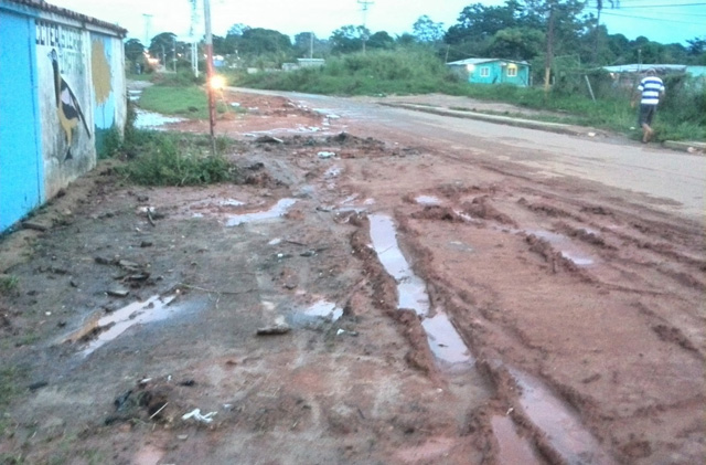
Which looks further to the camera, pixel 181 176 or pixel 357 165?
pixel 357 165

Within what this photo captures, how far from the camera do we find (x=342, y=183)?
41.1 ft

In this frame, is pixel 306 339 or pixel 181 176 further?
pixel 181 176

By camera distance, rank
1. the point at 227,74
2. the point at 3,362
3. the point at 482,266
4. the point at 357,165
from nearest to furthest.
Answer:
the point at 3,362 < the point at 482,266 < the point at 357,165 < the point at 227,74

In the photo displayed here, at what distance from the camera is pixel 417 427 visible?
14.0ft

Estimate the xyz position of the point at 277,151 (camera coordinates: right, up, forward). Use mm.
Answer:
(-1698, 1810, 16594)

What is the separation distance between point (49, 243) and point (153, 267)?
1.57 m

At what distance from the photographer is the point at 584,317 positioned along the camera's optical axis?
594 cm

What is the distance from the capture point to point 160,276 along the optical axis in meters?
7.29

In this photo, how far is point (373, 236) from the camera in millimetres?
8930

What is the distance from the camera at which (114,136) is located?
15734 millimetres

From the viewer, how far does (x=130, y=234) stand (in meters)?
8.96

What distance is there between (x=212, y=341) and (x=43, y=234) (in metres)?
4.04

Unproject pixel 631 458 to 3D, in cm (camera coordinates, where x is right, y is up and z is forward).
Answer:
(148, -120, 392)

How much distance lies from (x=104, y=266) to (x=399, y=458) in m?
4.71

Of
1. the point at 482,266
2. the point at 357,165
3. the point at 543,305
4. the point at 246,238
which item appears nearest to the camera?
the point at 543,305

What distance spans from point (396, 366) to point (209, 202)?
6.51 m

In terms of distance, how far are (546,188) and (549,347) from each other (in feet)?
22.1

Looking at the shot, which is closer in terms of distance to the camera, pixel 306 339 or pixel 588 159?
pixel 306 339

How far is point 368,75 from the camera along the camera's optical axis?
207ft

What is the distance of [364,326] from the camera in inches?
233

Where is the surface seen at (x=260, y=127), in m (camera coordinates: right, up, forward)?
(-2.84, 3.24, 22.80)

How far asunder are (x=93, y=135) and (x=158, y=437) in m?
10.7
